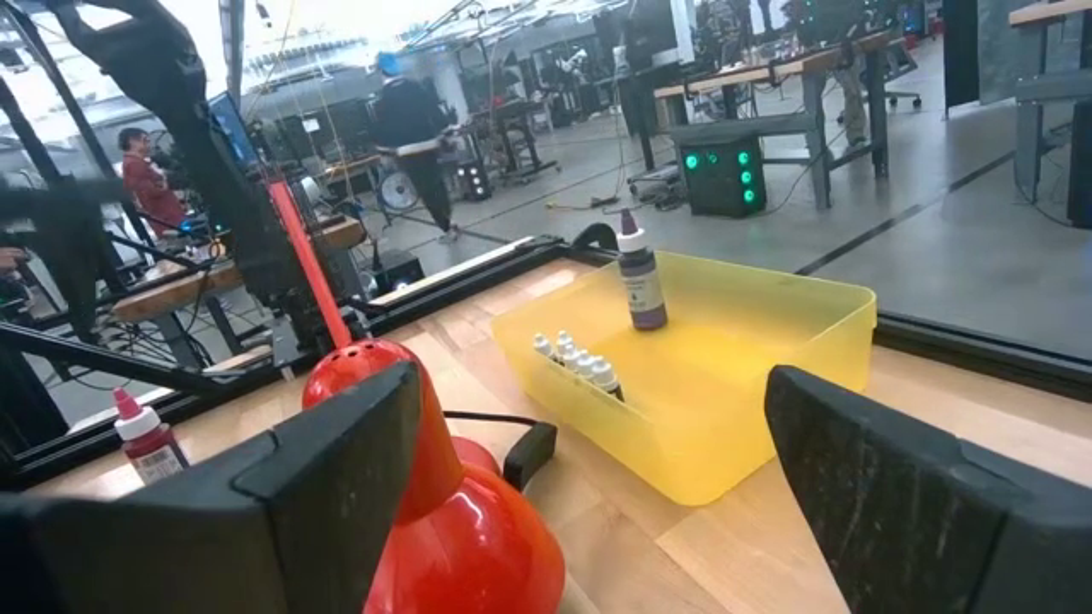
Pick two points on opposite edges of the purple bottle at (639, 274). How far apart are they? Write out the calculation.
Actual size ≈ 12.0 cm
Endpoints: (626, 208), (651, 330)
Apparent size = √((651 - 626)² + (330 - 208)²) = 125 px
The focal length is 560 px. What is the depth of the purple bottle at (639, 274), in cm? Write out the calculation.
Distance from the camera = focal length × actual size / apparent size = 560 × 12.0 / 125 = 53.8 cm
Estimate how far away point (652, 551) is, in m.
0.301
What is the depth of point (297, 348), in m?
0.697
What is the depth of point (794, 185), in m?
3.498
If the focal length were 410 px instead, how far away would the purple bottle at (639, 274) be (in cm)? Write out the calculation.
Distance from the camera = focal length × actual size / apparent size = 410 × 12.0 / 125 = 39.4 cm
